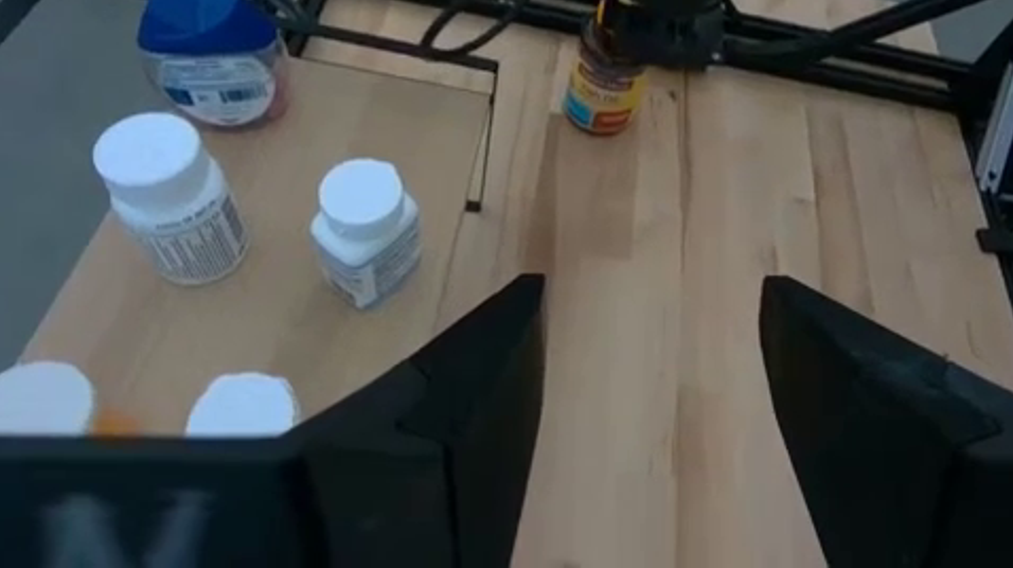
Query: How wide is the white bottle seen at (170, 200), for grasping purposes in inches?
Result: Roughly 2.0 inches.
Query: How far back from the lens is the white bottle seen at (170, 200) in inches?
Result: Roughly 12.5 inches.
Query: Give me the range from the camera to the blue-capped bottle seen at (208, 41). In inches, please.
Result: Roughly 14.7 inches.
